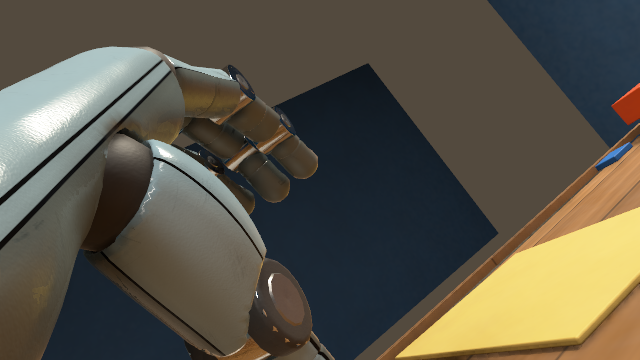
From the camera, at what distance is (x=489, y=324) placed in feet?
1.560

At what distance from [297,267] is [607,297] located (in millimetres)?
5639

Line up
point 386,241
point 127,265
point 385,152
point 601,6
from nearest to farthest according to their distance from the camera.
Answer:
point 127,265, point 601,6, point 386,241, point 385,152

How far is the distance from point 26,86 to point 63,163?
0.025m

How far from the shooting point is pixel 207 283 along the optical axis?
10.9cm

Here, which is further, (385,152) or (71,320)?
(385,152)

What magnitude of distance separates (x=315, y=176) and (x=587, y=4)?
136.57 inches

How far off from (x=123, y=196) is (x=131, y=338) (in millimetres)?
5408

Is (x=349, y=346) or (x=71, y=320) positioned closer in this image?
(x=71, y=320)

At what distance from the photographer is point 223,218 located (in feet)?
0.365

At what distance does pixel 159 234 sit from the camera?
10.3 centimetres

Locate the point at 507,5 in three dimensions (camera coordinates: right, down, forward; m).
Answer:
(1.617, -1.505, 4.558)

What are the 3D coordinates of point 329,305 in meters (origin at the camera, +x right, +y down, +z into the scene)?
(0.105, 1.390, 5.853)

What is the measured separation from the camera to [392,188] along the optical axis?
6.835 metres

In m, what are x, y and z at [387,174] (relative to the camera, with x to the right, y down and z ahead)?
(0.881, -0.072, 6.900)

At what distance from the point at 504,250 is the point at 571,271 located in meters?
0.289

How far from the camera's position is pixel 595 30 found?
4107mm

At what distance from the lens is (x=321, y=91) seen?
23.221ft

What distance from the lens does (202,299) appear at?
0.360 ft

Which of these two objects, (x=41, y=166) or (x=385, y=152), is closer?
(x=41, y=166)

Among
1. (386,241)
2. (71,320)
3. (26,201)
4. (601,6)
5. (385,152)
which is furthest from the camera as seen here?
(385,152)

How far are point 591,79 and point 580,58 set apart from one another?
19.3 centimetres

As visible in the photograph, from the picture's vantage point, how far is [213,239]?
0.356ft
